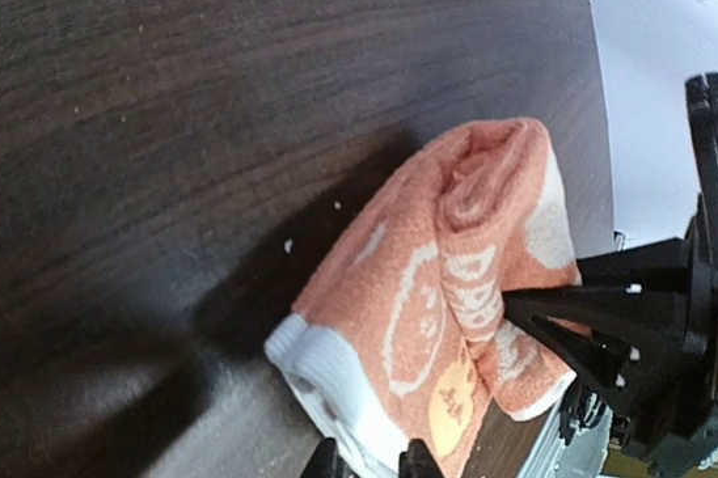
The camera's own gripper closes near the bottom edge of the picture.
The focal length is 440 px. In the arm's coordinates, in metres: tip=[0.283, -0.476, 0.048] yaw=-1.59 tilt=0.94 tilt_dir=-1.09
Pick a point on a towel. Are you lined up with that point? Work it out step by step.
Towel: at (397, 347)
Going straight down, the gripper lands at: (273, 410)
Gap right in the picture ≈ 0.027 m
Gap up in the picture ≈ 0.019 m
Picture right, in the arm's axes = (cos(yaw), sin(yaw)) = (cos(-1.59), sin(-1.59)) = (-0.019, -1.000)
Picture up, in the arm's axes = (-sin(yaw), cos(yaw)) = (1.000, -0.019)
Move = gap right × picture right + gap up × picture up = 0.027 × (-0.019, -1.000) + 0.019 × (1.000, -0.019) = (0.018, -0.027) m
New position = tip + move = (0.283, -0.476) + (0.018, -0.027) = (0.301, -0.503) m
Length of the move = √(0.018² + (-0.027)²) = 0.032 m
Lined up (within 0.02 m)? 0.032 ≥ 0.02, so no
